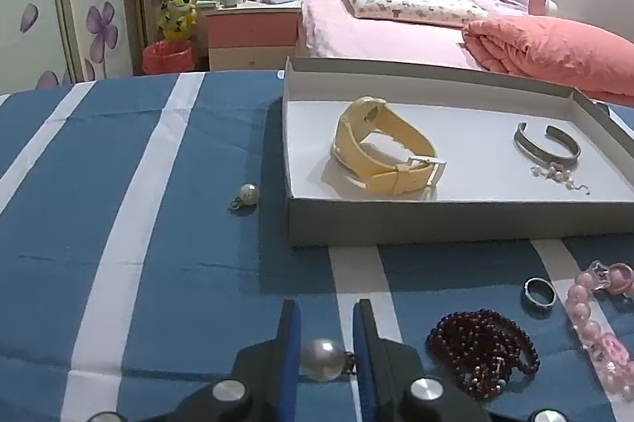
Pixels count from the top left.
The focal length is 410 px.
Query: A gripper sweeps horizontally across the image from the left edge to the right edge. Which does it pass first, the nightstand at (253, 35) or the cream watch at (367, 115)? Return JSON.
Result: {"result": "the nightstand"}
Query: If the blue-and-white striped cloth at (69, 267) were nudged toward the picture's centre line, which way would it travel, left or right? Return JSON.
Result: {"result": "right"}
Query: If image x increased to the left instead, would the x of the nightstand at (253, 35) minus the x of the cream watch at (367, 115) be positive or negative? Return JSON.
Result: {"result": "positive"}
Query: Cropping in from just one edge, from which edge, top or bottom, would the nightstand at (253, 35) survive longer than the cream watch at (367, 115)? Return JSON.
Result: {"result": "bottom"}
